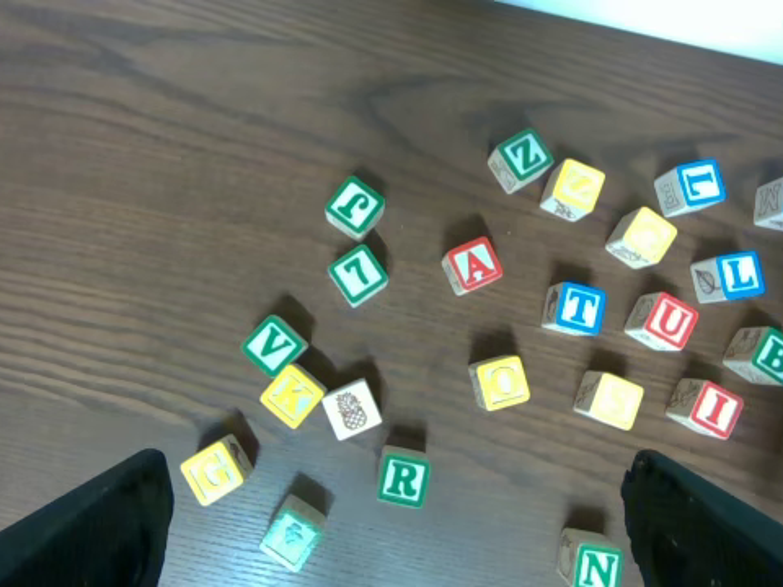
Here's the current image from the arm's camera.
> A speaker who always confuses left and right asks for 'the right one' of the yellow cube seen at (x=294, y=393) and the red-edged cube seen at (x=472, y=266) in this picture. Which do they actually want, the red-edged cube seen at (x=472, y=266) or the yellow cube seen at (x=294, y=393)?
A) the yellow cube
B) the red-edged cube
A)
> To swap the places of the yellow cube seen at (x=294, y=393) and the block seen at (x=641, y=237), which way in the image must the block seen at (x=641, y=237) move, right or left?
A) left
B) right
A)
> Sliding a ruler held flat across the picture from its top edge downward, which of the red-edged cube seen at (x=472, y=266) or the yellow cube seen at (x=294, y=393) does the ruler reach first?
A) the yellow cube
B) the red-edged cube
B)
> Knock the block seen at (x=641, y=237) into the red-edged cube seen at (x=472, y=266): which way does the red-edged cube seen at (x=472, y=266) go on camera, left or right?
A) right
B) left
B)
